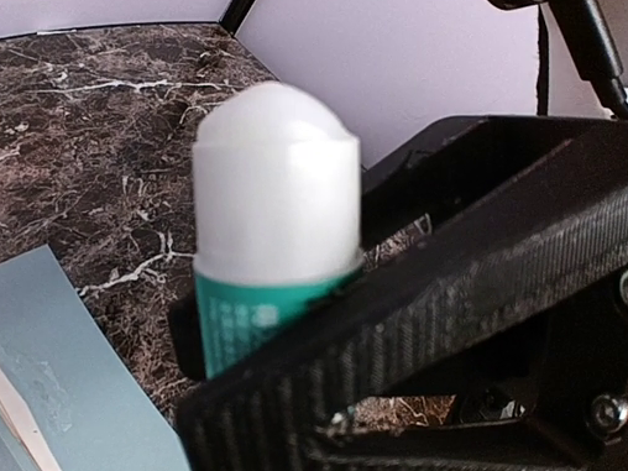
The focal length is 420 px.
Estimate, in the real 3D scene, the distance from the letter seen at (17, 420) to the glue stick seen at (276, 173).
Options: 6.5 cm | 13.6 cm | 28.6 cm | 3.1 cm
-> 28.6 cm
Can you tell how far the point at (335, 313) is from the camera?
Options: 4.5 cm | 9.3 cm
-> 4.5 cm
Tell me the distance from the viewpoint to the letter seen at (17, 420).
Options: 21.5 cm | 10.6 cm
-> 21.5 cm
Camera-to-glue stick seen at (276, 173) range?
Options: 9.3 cm | 4.6 cm
-> 4.6 cm
In this picture, how far from the camera is the pale teal envelope seen at (41, 387)?
Options: 51.2 cm | 23.8 cm
-> 23.8 cm
